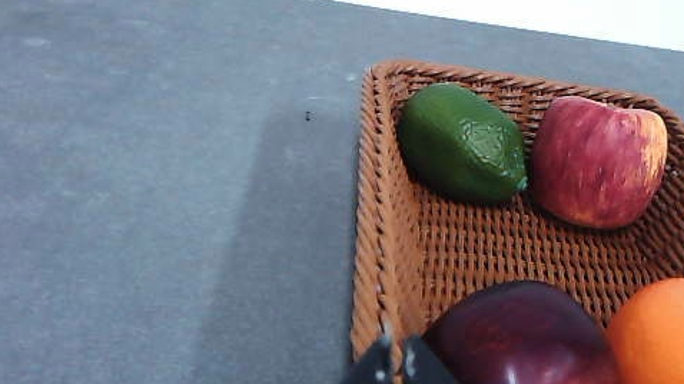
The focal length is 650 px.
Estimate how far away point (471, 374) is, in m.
0.201
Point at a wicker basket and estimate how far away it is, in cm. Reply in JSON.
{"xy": [428, 248], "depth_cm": 33.5}
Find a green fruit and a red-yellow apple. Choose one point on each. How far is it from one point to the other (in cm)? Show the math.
Green fruit: at (462, 145), depth ≈ 34.9 cm
Red-yellow apple: at (600, 152), depth ≈ 33.4 cm
Gap across the image ≈ 6.9 cm
Depth gap = 34.9 − 33.4 = 1.5 cm
Distance = √(gap across the image² + depth gap²) = √(6.9² + 1.5²) = 7.1 cm
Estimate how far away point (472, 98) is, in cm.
36.8
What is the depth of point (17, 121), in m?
0.394
